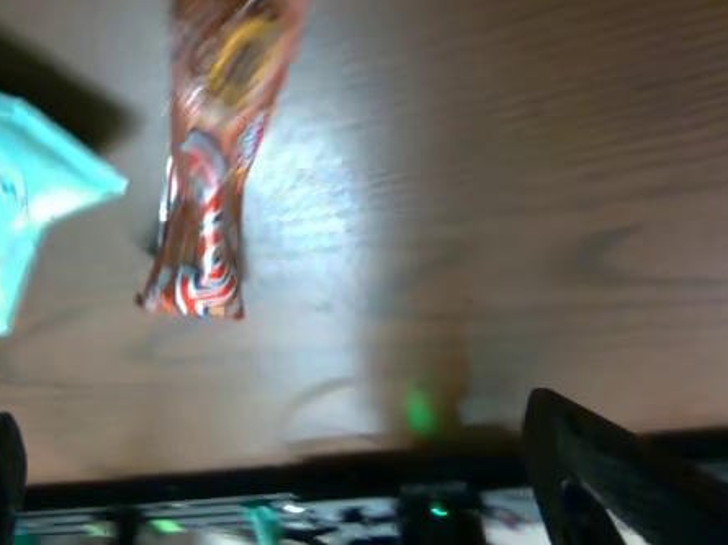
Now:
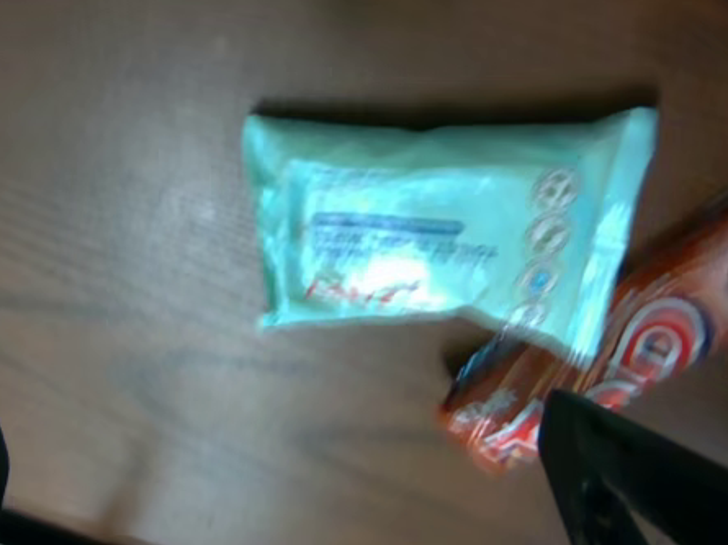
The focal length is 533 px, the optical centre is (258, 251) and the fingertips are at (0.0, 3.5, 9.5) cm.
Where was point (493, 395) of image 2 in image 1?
[157, 275]
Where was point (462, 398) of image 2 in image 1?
[147, 287]
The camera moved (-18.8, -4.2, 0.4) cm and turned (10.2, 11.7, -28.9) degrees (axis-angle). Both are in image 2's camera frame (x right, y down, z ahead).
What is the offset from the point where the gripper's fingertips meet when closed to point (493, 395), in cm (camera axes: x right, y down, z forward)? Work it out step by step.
Match in image 1: (157, 275)
Lens distortion: small
Corrected for the turn = (157, 275) rotated by (-10.2, -11.7, 28.9) degrees = (16, 287)
Shift in x = 16 − 493 = -477 px
Pixels from centre = 16 − 258 = -242 px
Depth = (focal length × move right − pixels from centre × move ahead) ÷ shift = (533 × (-18.8) − (-242) × 0.4) ÷ (-477) = (-10020.4 − (-96.8)) ÷ (-477) = -9923.6 ÷ (-477) = 20.8 cm
Right of the camera = (x − centre x) × depth ÷ focal length = (493 − 258) × 20.8 ÷ 533 = 9.2 cm
Down from the camera = (y − centre y) × depth ÷ focal length = (395 − 251) × 20.8 ÷ 533 = 5.6 cm
From the fingertips = (right, down, depth) − fingertips = (9.2, 5.6, 20.8) − (0.0, 3.5, 9.5) = (9.2, 2.1, 11.3) cm
Is that point where the fingertips would close? no
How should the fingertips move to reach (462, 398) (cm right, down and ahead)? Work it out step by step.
Match in image 1: (147, 287)
Lens distortion: small
Corrected for the turn = (147, 287) rotated by (-10.2, -11.7, 28.9) degrees = (-1, 294)
Shift in x = -1 − 462 = -463 px
Pixels from centre = -1 − 258 = -259 px
Depth = (focal length × move right − pixels from centre × move ahead) ÷ shift = (533 × (-18.8) − (-259) × 0.4) ÷ (-463) = (-10020.4 − (-103.6)) ÷ (-463) = -9916.8 ÷ (-463) = 21.4 cm
Right of the camera = (x − centre x) × depth ÷ focal length = (462 − 258) × 21.4 ÷ 533 = 8.2 cm
Down from the camera = (y − centre y) × depth ÷ focal length = (398 − 251) × 21.4 ÷ 533 = 5.9 cm
From the fingertips = (right, down, depth) − fingertips = (8.2, 5.9, 21.4) − (0.0, 3.5, 9.5) = (8.2, 2.4, 11.9) cm
Is that point where the fingertips would close? no
